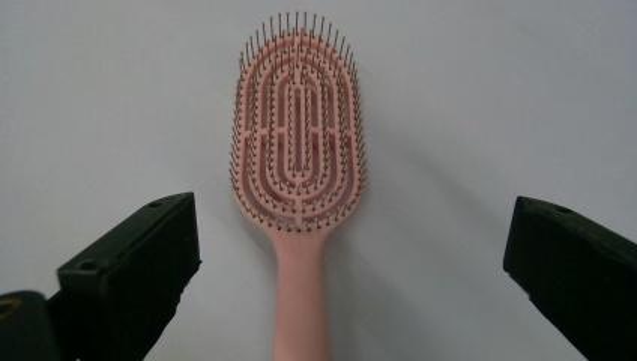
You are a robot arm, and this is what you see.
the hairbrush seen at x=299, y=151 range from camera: 17.9cm
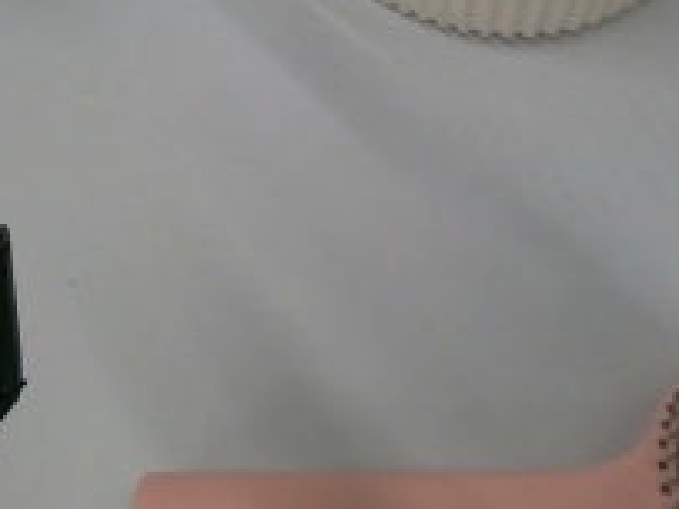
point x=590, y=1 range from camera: 22.9cm
